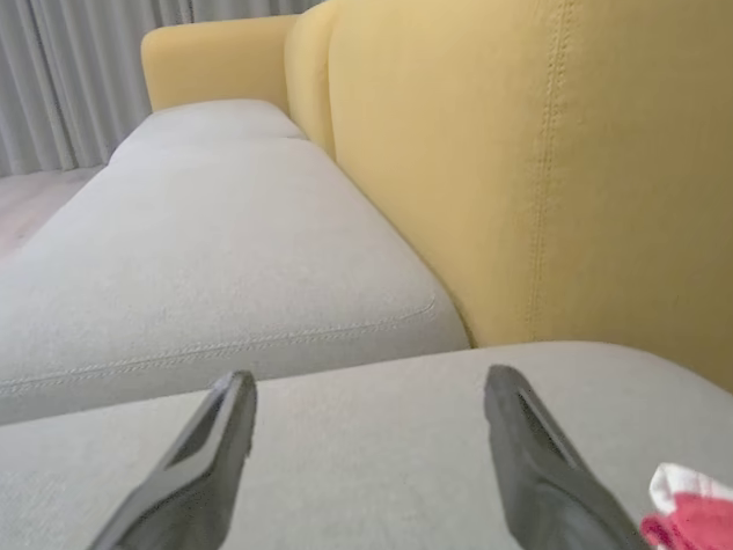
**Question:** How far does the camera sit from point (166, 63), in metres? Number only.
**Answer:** 2.57

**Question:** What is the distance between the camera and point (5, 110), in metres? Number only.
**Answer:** 3.25

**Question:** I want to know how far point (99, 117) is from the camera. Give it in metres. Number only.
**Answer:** 3.37

